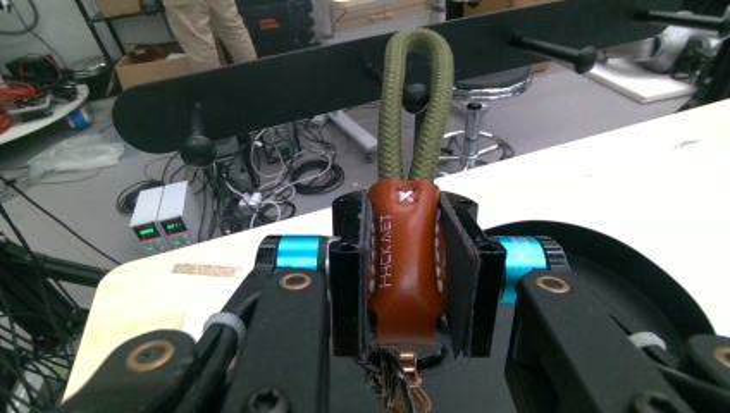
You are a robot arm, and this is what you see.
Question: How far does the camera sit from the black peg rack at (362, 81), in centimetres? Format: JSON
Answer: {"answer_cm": 15}

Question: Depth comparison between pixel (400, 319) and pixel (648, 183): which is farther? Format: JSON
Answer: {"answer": "pixel (648, 183)"}

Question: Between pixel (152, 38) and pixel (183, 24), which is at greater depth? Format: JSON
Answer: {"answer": "pixel (152, 38)"}

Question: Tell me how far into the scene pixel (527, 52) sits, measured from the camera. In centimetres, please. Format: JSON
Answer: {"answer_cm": 17}

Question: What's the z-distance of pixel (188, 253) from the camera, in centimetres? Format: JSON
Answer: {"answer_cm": 37}

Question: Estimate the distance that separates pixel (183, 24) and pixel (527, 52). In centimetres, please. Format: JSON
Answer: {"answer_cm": 193}

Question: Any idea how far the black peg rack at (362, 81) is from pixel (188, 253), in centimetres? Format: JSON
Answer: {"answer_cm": 30}

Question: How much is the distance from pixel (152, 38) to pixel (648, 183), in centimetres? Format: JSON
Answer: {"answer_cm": 279}

